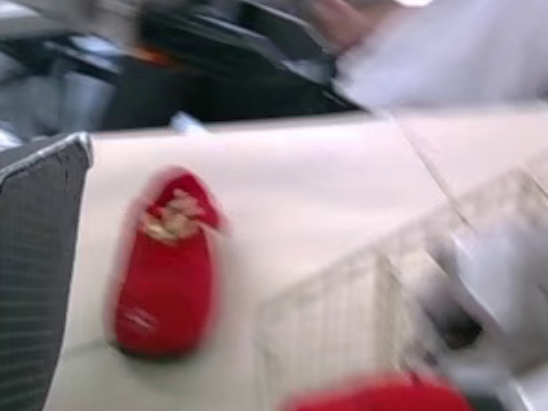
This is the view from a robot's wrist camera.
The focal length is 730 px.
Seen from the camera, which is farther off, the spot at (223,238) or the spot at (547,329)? the spot at (223,238)
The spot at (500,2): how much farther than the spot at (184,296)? 550 millimeters
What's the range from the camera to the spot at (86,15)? 424 millimeters
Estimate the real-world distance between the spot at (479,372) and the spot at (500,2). 905 millimeters
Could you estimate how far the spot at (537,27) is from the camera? 959 millimeters
